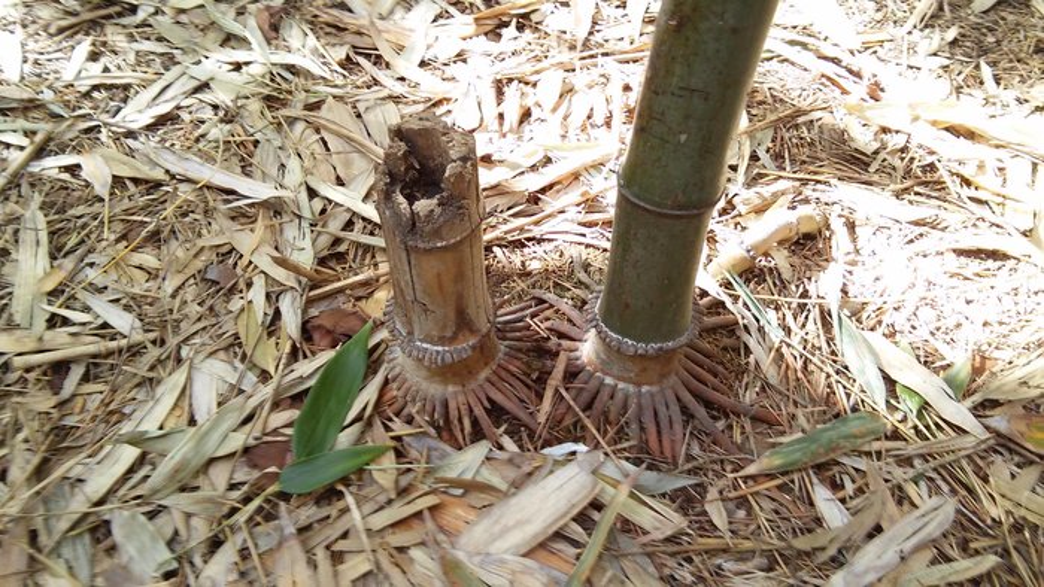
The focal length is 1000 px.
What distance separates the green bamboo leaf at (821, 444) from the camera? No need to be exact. Depth: 69 centimeters.
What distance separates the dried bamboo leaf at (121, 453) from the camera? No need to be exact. Depth: 70 centimeters.
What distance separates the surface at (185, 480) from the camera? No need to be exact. Depth: 69 centimeters.
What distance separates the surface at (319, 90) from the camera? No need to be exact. Depth: 95 centimeters.
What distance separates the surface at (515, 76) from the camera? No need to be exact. Depth: 96 centimeters.
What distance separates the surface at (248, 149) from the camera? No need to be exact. Depth: 89 centimeters.
